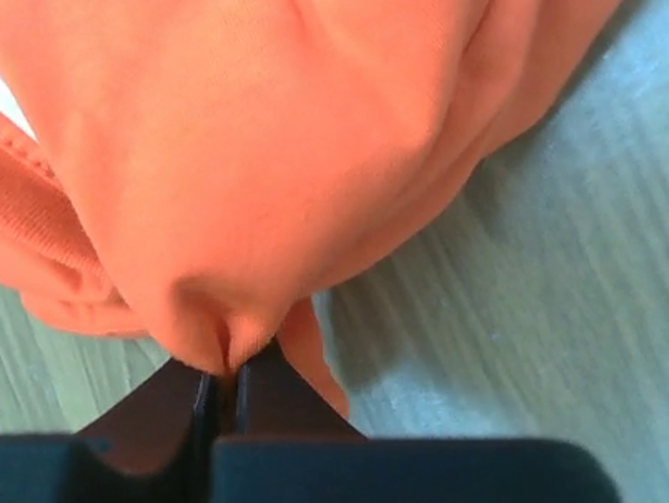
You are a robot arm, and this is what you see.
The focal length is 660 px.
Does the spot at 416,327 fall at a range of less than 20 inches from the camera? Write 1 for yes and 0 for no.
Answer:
1
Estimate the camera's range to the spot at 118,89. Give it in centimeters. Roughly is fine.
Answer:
Roughly 10 centimeters.
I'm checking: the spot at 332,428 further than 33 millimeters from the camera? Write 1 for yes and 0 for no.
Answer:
1
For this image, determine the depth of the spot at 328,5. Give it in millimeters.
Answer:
103 millimeters, roughly.
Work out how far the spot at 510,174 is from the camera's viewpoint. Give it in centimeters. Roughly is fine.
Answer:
Depth: 17 centimeters.
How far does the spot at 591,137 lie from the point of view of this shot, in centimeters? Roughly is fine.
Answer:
The depth is 16 centimeters.
